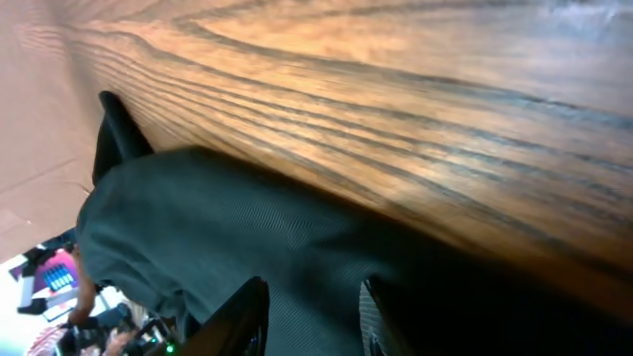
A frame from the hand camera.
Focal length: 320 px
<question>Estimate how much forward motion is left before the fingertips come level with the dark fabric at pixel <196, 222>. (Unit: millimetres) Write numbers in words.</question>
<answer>forty-three millimetres</answer>
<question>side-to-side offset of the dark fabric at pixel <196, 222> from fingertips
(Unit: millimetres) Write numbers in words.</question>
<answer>left by forty-nine millimetres</answer>
